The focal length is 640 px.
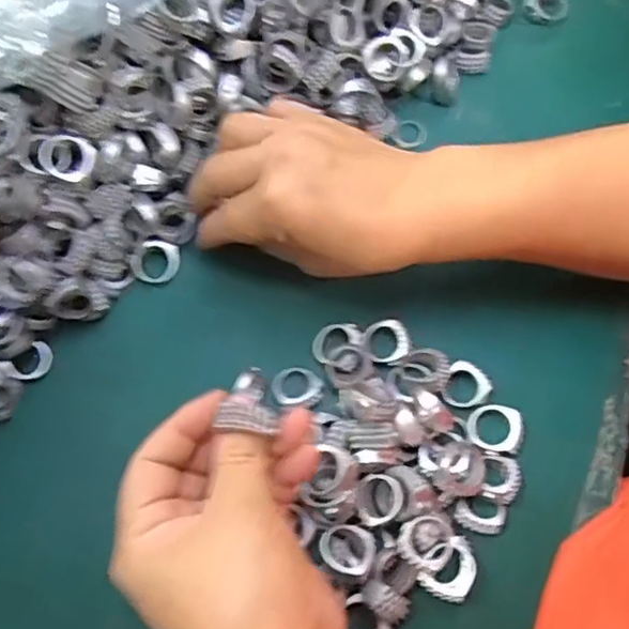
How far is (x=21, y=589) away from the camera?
0.980 feet

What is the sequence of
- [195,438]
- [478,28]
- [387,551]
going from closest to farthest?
1. [195,438]
2. [387,551]
3. [478,28]

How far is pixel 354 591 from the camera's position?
0.288 m

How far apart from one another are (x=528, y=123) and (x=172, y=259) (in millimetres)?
240

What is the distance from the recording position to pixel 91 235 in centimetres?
33.5

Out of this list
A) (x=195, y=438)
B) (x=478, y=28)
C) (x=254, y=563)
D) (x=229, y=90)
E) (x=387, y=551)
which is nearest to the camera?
(x=254, y=563)

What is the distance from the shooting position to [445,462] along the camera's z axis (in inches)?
11.70

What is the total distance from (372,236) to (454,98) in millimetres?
151

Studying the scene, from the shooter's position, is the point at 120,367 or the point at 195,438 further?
the point at 120,367

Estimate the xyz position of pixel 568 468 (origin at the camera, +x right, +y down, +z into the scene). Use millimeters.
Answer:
(127, 77, 322)

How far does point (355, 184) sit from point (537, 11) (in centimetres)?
23.0

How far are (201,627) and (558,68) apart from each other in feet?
1.270

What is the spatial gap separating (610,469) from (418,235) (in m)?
0.151

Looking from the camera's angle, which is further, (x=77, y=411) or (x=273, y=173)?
(x=77, y=411)

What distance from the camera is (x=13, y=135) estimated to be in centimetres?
31.0

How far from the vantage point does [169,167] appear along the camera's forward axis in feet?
1.171

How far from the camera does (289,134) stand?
30.3 centimetres

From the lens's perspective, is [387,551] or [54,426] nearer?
[387,551]

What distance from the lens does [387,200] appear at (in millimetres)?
293

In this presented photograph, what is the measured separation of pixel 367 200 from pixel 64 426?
19.3cm

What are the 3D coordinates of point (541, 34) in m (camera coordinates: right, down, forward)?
(0.147, -0.180, 0.425)

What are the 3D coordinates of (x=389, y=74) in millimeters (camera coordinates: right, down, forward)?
(44, -142, 386)

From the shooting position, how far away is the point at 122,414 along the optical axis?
1.094 feet
